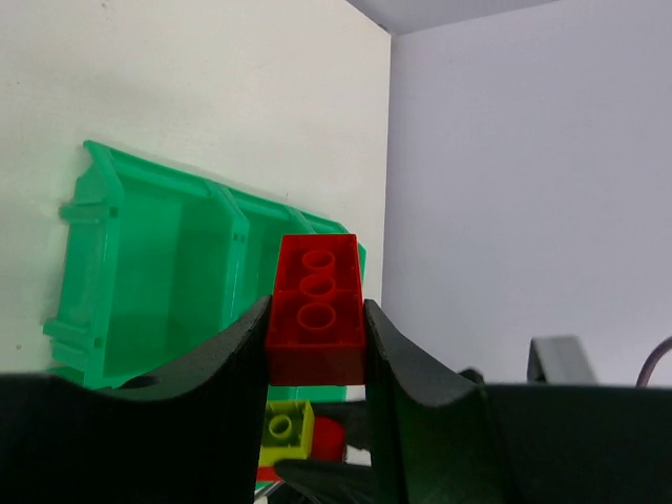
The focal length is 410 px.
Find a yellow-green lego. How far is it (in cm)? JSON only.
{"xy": [288, 419], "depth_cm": 24.8}
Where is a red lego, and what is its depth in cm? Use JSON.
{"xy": [316, 326], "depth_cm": 13.4}
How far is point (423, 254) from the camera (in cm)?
80.0
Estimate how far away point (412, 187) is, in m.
0.795
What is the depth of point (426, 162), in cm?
77.4
